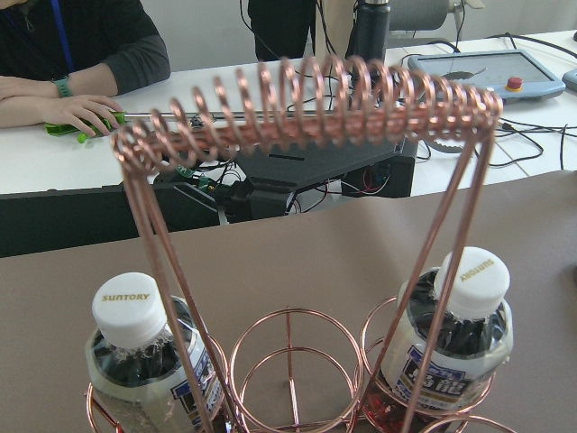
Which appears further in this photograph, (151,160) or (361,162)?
(361,162)

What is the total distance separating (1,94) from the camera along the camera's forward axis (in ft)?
2.83

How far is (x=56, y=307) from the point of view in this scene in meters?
0.44

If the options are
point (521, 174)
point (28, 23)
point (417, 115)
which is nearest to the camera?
point (417, 115)

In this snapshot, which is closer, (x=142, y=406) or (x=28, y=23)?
(x=142, y=406)

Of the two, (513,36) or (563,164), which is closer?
(563,164)

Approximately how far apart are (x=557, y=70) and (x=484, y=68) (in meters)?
0.20

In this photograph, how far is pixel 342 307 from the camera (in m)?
0.43

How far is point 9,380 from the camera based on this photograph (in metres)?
0.38

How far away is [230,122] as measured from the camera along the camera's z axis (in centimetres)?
9.7

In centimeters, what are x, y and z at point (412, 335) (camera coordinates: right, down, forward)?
(6.4, 6.0, 21.8)

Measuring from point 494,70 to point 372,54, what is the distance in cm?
29.9

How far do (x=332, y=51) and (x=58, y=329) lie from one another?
0.81 metres

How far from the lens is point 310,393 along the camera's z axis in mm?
370

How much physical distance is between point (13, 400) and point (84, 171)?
1.614ft

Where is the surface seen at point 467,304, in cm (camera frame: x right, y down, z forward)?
(8.2, 3.9, 19.4)

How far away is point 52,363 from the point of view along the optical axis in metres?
0.40

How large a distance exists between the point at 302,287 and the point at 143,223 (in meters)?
0.35

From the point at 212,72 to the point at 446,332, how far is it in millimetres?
994

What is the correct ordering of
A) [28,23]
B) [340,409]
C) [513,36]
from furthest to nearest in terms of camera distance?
1. [513,36]
2. [28,23]
3. [340,409]

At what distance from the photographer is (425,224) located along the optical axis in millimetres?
517

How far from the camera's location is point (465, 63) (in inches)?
39.71

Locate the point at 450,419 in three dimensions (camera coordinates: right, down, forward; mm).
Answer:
(93, 115, 241)
